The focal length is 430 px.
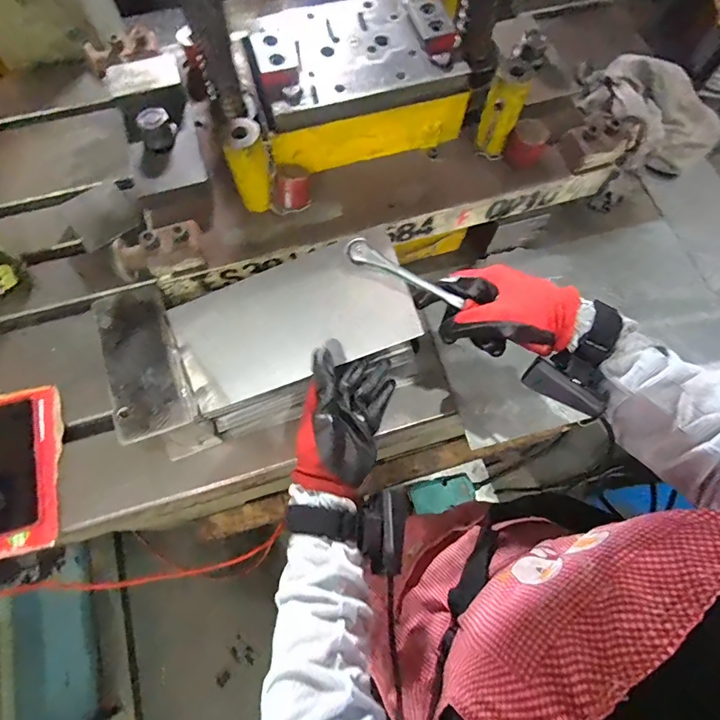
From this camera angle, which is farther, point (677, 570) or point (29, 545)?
point (29, 545)

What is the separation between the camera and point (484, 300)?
1.318 ft

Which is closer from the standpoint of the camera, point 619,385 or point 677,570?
point 677,570

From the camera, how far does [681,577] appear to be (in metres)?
0.202

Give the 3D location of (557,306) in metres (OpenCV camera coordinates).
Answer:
(0.172, -0.047, 0.370)

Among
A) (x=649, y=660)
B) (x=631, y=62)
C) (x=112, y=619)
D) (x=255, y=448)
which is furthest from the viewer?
(x=112, y=619)

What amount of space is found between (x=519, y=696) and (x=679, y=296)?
2.097 feet

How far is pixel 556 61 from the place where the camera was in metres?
0.562

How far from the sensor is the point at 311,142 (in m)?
0.493

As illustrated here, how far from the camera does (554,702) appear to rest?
7.19 inches

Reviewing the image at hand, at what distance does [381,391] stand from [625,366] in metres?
0.230

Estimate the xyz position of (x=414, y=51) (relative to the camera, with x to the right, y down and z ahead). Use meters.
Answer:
(0.062, -0.349, 0.481)

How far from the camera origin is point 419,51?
1.580ft

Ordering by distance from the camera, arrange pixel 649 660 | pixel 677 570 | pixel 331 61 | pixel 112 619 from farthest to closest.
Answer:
pixel 112 619 > pixel 331 61 > pixel 677 570 > pixel 649 660

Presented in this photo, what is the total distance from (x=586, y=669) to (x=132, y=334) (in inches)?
18.40

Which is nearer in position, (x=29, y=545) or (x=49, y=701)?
(x=29, y=545)

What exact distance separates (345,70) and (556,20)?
0.674 metres

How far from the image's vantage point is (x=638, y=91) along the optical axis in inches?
27.38

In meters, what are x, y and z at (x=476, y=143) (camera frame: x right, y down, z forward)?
(0.147, -0.272, 0.535)

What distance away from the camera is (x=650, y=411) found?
363 millimetres

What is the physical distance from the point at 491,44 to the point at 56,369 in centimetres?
72.6

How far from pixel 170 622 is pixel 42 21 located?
5.075ft

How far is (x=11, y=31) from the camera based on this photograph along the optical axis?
733 millimetres
